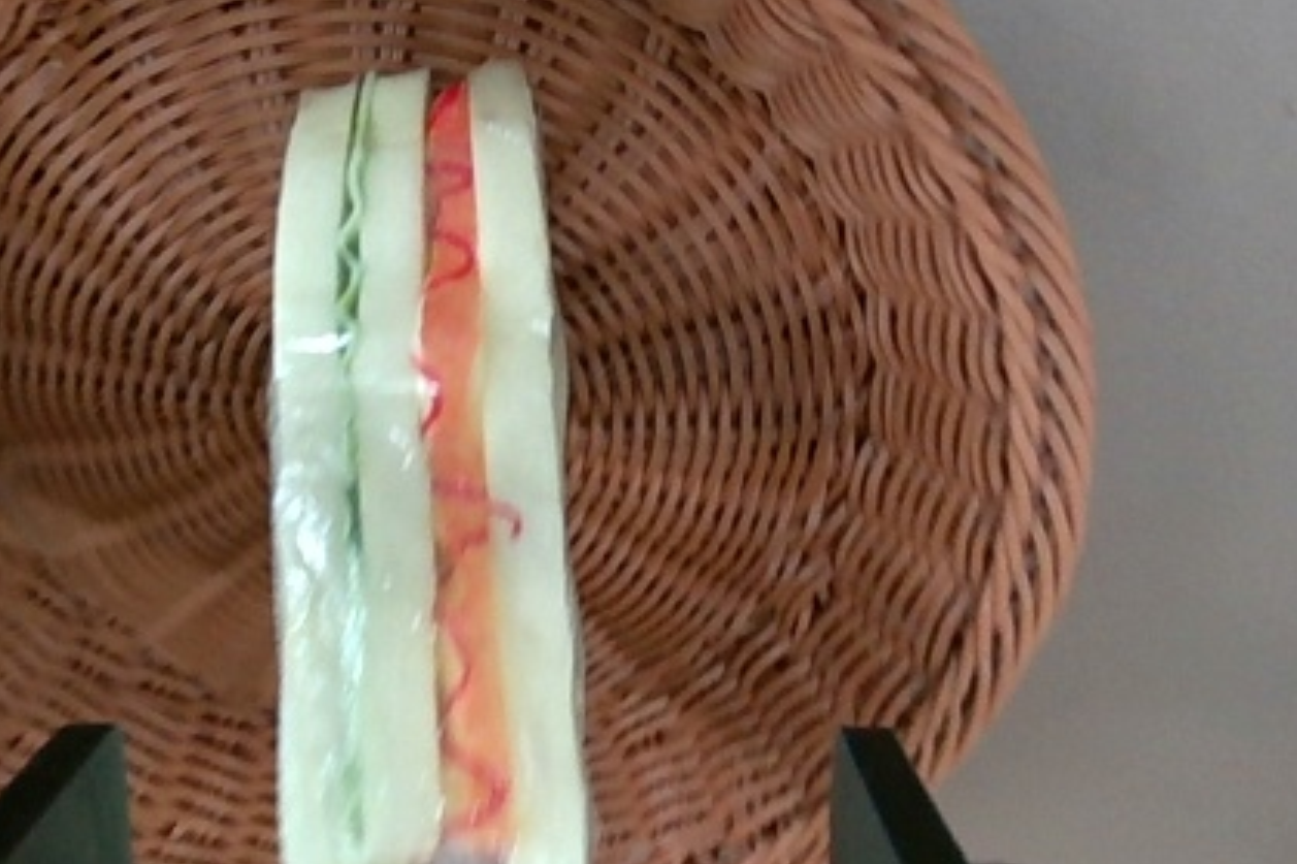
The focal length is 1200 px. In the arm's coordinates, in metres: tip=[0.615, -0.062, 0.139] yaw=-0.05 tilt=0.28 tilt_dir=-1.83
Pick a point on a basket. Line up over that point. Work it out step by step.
Basket: pixel (818, 249)
Spot straight below the gripper: (519, 558)
Gap right in the image ≈ 0.059 m
Gap up in the image ≈ 0.027 m
Image right, in the arm's axes = (cos(yaw), sin(yaw)) = (cos(-0.05), sin(-0.05)) = (0.999, -0.050)
Image up, in the arm's axes = (-sin(yaw), cos(yaw)) = (0.050, 0.999)
Move = gap right · image right + gap up · image up = 0.059 · (0.999, -0.050) + 0.027 · (0.050, 0.999) = (0.060, 0.024) m
Goal = tip + move = (0.615, -0.062) + (0.060, 0.024) = (0.675, -0.038) m
Distance to move = √(0.060² + 0.024²) = 0.065 m
Already lined up (within 0.02 m)? 0.065 ≥ 0.02, so no
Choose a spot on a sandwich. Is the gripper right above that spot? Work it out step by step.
Sandwich: pixel (428, 528)
Spot straight below the gripper: (519, 558)
Gap right in the image ≈ -0.015 m
Gap up in the image ≈ 0.004 m
Image right, in the arm's axes = (cos(yaw), sin(yaw)) = (cos(-0.05), sin(-0.05)) = (0.999, -0.050)
Image up, in the arm's axes = (-sin(yaw), cos(yaw)) = (0.050, 0.999)
Move = gap right · image right + gap up · image up = -0.015 · (0.999, -0.050) + 0.004 · (0.050, 0.999) = (-0.015, 0.005) m
Goal = tip + move = (0.615, -0.062) + (-0.015, 0.005) = (0.600, -0.057) m
Distance to move = √((-0.015)² + 0.005²) = 0.016 m
Lined up (within 0.02 m)? 0.016 < 0.02, so yes
